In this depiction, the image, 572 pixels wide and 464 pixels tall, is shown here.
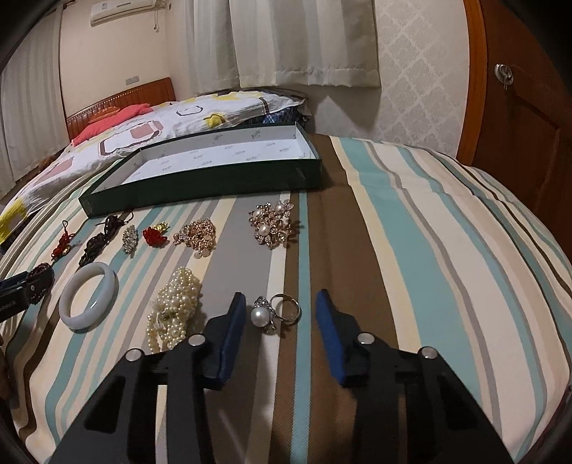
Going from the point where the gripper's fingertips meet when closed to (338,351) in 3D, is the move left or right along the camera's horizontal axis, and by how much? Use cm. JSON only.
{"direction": "right", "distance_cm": 2.1}

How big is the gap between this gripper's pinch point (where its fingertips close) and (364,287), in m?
0.054

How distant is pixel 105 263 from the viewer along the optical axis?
0.524 ft

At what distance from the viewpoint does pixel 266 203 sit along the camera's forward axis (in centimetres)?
19.3

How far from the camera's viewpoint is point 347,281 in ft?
0.453

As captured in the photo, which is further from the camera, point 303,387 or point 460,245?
point 460,245

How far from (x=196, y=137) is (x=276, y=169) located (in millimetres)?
253

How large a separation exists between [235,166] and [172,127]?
2.207 feet

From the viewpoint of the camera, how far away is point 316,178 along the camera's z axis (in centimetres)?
22.2

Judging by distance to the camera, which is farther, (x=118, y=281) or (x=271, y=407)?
(x=118, y=281)

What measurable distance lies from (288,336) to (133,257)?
0.493 ft

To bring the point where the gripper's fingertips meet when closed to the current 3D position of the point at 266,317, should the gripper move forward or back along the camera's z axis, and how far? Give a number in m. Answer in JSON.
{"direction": "back", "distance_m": 0.018}

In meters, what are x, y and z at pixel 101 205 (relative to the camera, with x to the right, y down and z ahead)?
(-0.239, -0.052, 0.218)

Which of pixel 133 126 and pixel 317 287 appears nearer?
pixel 317 287

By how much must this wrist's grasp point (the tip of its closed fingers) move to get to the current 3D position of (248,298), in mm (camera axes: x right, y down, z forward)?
(-21, -3, 4)

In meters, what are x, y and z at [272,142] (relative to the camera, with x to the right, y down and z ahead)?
(-0.014, -0.186, 0.370)

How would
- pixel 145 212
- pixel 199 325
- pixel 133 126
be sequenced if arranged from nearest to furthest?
pixel 199 325 → pixel 145 212 → pixel 133 126

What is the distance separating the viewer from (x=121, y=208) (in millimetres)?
227

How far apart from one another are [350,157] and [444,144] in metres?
0.574

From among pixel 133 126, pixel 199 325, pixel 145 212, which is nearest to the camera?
pixel 199 325

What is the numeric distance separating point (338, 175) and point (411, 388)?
9.43 inches

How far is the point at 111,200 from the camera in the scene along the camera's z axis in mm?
215

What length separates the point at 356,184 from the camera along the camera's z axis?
0.233 m

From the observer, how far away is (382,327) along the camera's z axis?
11.1 centimetres

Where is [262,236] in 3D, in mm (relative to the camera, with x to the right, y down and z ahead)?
(-13, -6, 171)

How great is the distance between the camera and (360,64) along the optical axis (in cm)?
54.2

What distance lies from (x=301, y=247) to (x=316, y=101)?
0.971 metres
